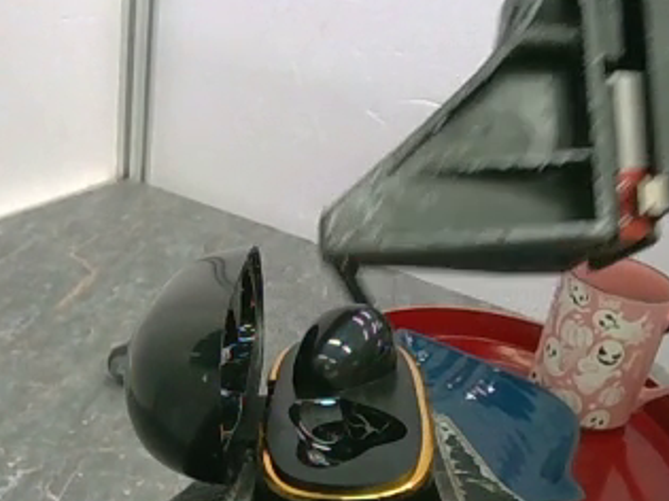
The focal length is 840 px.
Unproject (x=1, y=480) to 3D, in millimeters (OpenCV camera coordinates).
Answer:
(-200, 138, 493)

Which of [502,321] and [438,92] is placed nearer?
[502,321]

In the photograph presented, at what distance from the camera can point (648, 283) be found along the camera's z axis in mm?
615

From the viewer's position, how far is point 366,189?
247 millimetres

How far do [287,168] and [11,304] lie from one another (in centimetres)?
35.9

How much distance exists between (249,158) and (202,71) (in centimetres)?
10.9

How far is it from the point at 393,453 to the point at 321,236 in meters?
0.13

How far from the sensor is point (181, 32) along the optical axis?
963 millimetres

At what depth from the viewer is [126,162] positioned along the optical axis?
1.03 m

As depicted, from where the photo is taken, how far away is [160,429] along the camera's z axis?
0.12m

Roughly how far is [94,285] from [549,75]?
1.849ft

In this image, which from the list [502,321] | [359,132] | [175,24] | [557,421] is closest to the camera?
[557,421]

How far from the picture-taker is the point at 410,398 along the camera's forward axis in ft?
0.43

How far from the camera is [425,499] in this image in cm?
11.5

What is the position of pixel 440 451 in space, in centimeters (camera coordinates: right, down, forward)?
(1.6, 3.1, 12.4)

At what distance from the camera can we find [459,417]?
1.922 feet

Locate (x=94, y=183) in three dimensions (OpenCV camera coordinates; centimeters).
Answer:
(-27.8, -7.6, 98.7)

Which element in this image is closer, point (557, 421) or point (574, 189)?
point (574, 189)

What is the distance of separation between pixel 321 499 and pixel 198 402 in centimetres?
2.3

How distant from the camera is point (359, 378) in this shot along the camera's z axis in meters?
0.13

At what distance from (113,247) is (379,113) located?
0.30 metres

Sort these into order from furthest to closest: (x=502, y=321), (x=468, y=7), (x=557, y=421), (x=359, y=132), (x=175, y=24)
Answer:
(x=175, y=24), (x=359, y=132), (x=468, y=7), (x=502, y=321), (x=557, y=421)

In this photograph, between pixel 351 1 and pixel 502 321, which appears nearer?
pixel 502 321
